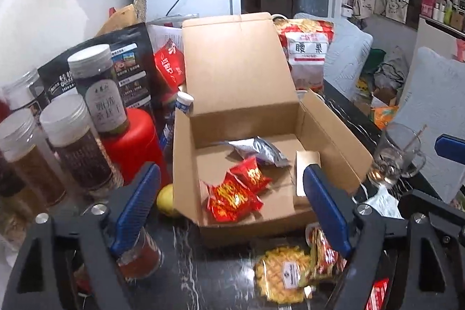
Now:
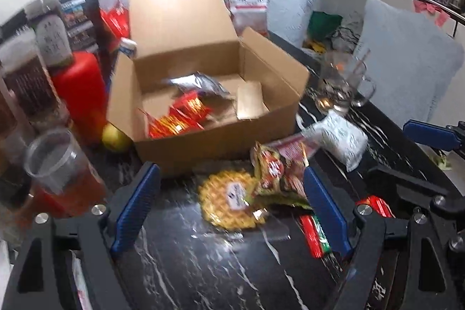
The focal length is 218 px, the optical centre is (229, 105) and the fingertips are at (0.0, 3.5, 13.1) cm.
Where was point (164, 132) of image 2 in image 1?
[223, 205]
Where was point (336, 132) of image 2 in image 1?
[386, 213]
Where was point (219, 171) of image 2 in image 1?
[275, 247]
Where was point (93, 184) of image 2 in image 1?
[150, 255]
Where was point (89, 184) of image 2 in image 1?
[146, 256]
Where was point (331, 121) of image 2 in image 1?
[383, 201]
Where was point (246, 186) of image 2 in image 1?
[301, 267]
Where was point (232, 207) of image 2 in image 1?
[286, 285]
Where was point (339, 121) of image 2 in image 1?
[390, 200]
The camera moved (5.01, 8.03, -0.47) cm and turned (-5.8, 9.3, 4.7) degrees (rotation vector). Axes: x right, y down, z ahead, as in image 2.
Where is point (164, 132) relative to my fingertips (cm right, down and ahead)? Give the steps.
Match in image 1: (223, 205)
Lens distortion: too large to triangulate
Depth by eye ~ 32.7 cm
Right of the camera ~ -10.0 cm
Down from the camera ~ 4.2 cm
Offset = (right, down, depth) - fingertips = (-10.0, 4.2, 32.7) - (0.0, 3.5, 13.1) = (-10.0, 0.7, 19.6) cm
Would the fingertips close on that exact spot? no
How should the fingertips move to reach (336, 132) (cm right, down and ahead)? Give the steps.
Match in image 1: (386, 213)
Lens distortion: too large to triangulate
Depth by eye ~ 30.2 cm
Right of the camera ~ 16.4 cm
Down from the camera ~ 4.1 cm
Offset = (right, down, depth) - fingertips = (16.4, 4.1, 30.2) - (0.0, 3.5, 13.1) = (16.4, 0.6, 17.1) cm
Would the fingertips close on that exact spot? no
